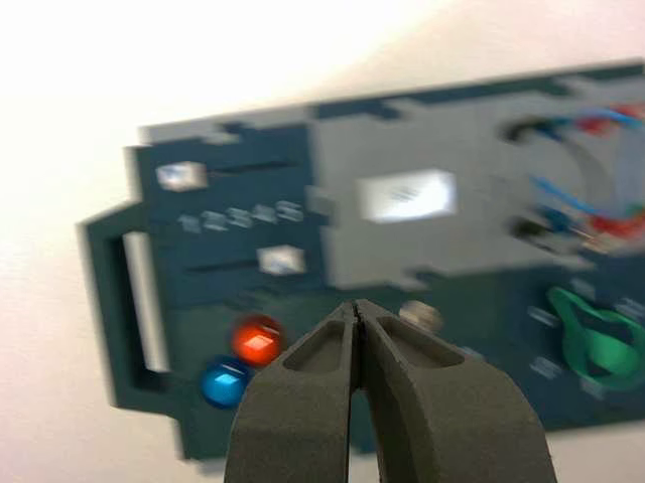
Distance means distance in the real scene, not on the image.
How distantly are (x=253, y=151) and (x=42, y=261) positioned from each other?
0.224 m

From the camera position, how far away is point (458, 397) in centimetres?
7.5

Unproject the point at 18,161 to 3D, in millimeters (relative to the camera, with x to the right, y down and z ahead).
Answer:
(-243, -64, 349)

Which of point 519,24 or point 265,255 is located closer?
point 265,255

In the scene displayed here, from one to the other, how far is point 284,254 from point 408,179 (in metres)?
0.085

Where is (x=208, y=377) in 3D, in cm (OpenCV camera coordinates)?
(-6.9, 8.2, 26.2)

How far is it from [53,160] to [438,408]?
1.225 ft

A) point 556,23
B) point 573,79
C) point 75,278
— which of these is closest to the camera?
point 573,79

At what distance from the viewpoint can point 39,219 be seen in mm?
353

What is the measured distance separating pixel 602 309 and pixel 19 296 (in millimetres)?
430

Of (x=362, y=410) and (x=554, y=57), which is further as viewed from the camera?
(x=554, y=57)

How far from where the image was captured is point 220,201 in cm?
25.9

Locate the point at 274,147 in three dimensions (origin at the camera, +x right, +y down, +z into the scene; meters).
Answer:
(-0.028, -0.055, 0.255)

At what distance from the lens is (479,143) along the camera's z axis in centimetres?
25.2

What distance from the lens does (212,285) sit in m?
0.264

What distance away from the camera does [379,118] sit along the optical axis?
0.252m

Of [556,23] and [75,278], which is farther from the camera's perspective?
[75,278]

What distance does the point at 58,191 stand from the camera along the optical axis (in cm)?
35.1

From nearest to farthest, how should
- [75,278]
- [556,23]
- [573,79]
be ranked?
[573,79]
[556,23]
[75,278]

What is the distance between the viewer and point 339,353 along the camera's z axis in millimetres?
97

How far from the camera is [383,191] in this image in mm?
257

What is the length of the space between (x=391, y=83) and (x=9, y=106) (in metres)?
0.301

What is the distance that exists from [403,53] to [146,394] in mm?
300
